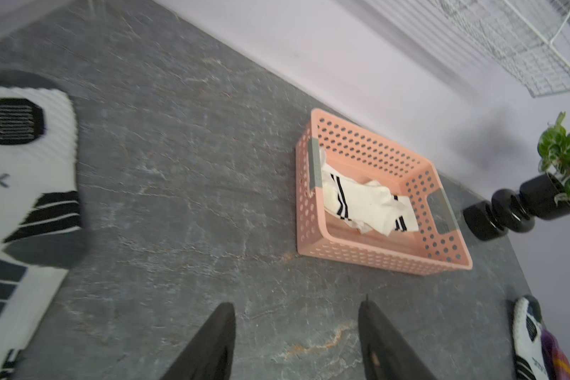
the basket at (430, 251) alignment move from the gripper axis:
Right 25.7 centimeters and down 22.3 centimeters.
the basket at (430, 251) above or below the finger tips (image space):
Above.
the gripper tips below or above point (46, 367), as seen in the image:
Above.
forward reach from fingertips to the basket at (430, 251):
28.0 centimeters.
